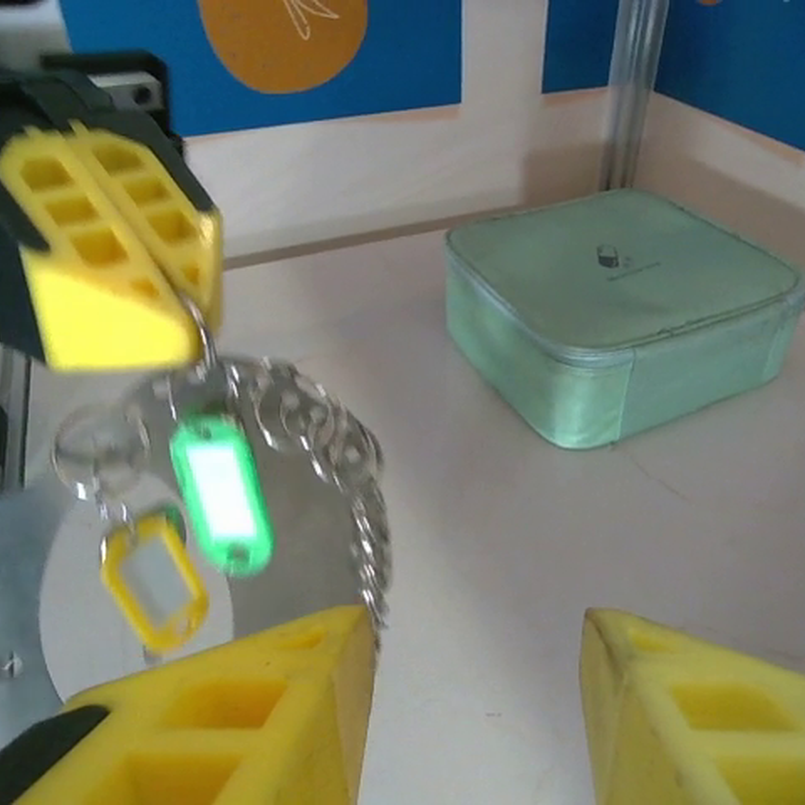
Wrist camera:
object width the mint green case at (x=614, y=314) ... 11.3 in
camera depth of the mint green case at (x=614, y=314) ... 19.2 in
